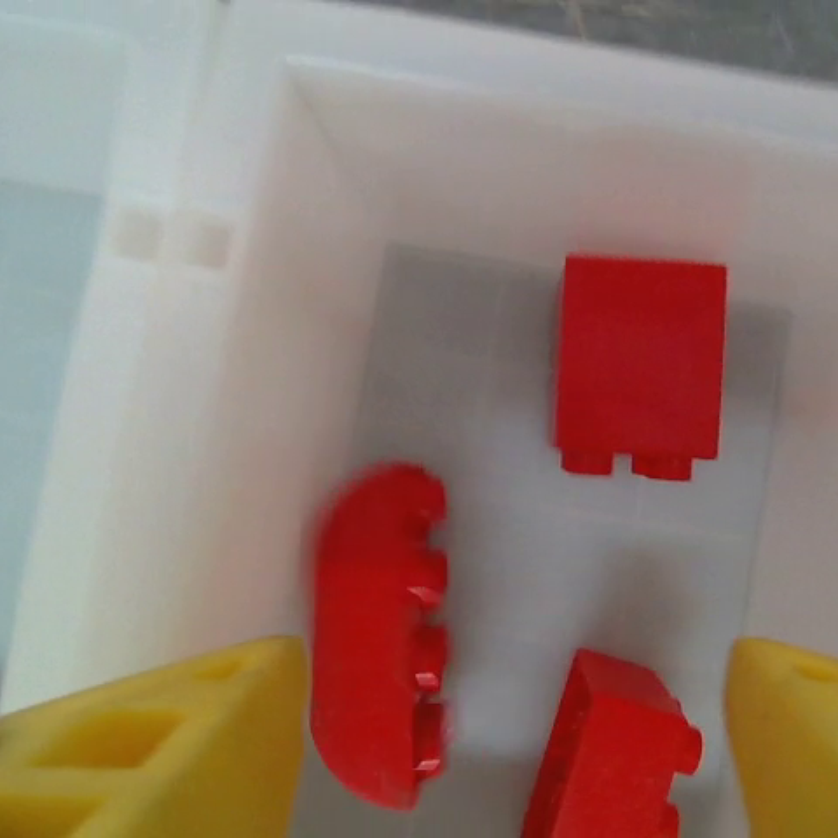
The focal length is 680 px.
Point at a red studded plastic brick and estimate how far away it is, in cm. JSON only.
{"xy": [379, 655], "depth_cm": 12.7}
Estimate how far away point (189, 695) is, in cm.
7.3
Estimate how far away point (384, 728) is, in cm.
12.7
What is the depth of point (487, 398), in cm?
16.2
